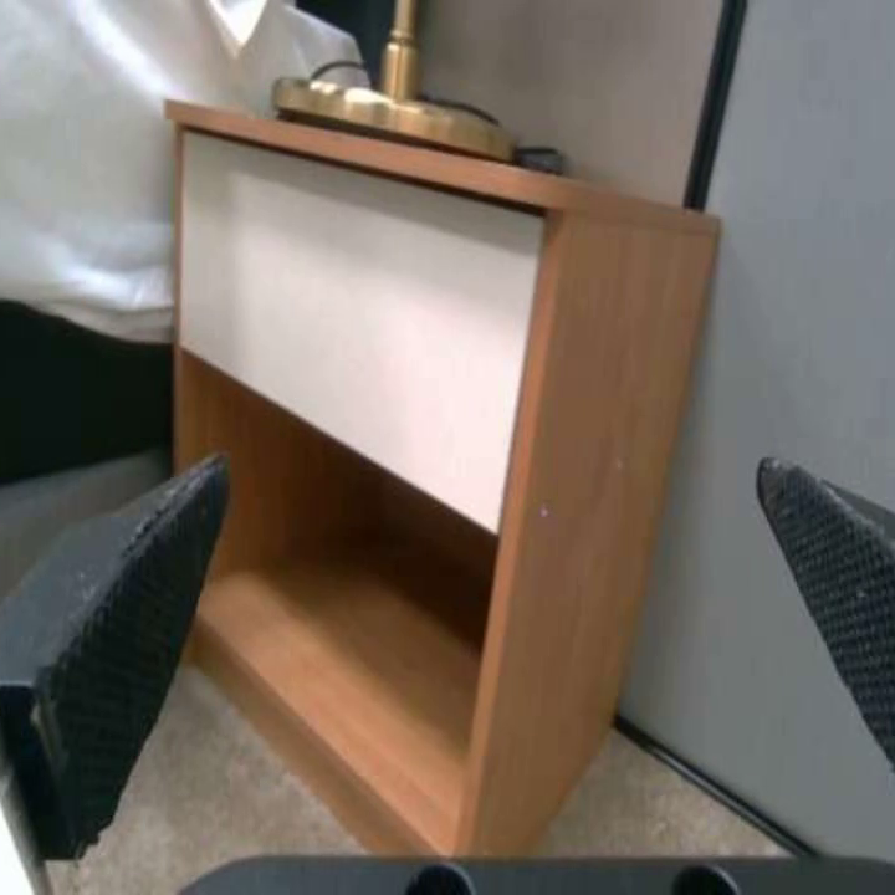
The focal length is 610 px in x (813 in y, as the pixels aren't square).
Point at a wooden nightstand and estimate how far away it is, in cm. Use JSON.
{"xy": [440, 436], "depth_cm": 35.4}
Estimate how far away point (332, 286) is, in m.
0.391
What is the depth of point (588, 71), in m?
0.591
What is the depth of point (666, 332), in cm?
47.3
